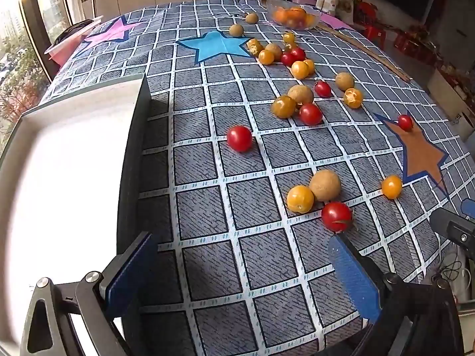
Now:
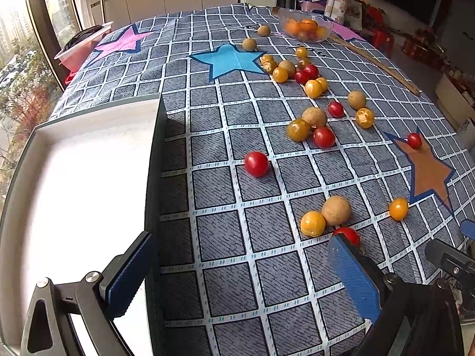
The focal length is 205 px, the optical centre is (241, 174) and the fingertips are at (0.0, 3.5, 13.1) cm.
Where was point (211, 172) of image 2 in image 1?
[193, 148]
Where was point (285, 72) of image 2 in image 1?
[271, 54]
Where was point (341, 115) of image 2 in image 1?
[329, 95]
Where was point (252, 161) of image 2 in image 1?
[234, 135]
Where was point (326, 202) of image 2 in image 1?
[313, 177]
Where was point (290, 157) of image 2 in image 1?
[275, 133]
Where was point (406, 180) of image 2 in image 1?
[398, 160]
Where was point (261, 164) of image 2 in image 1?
[244, 138]
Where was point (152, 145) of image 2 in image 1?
[132, 122]
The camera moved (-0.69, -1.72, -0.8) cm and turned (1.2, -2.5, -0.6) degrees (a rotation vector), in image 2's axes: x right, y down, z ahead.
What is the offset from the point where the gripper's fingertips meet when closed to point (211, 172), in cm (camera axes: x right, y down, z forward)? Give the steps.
Match in image 1: (193, 148)
Lens distortion: small
Corrected for the turn = (193, 148) rotated by (-1.2, 2.5, 0.6) degrees = (203, 152)
Parallax in y = 152 − 172 = -20 px
Pixels from centre = 152 − 174 = -22 px
Depth = (focal length × move down − pixels from centre × move ahead) ÷ parallax = (205 × (-1.72) − (-22) × (-0.8)) ÷ (-20) = (-352.6 − 17.6) ÷ (-20) = -370.2 ÷ (-20) = 18.5 cm
Right of the camera = (x − centre x) × depth ÷ focal length = (211 − 241) × 18.5 ÷ 205 = -2.7 cm
Down from the camera = (y − centre y) × depth ÷ focal length = (172 − 174) × 18.5 ÷ 205 = -0.2 cm
Offset = (right, down, depth) − fingertips = (-2.7, -0.2, 18.5) − (0.0, 3.5, 13.1) = (-2.7, -3.7, 5.4) cm
Between the fingers? no
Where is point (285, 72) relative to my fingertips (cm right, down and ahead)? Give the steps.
Match in image 1: (271, 54)
Lens distortion: too large to triangulate
Depth ≈ 25.2 cm
Right of the camera ≈ 6.0 cm
Down from the camera ≈ -14.0 cm
Offset = (right, down, depth) − fingertips = (6.0, -14.0, 25.2) − (0.0, 3.5, 13.1) = (6.0, -17.5, 12.1) cm
Between the fingers? no
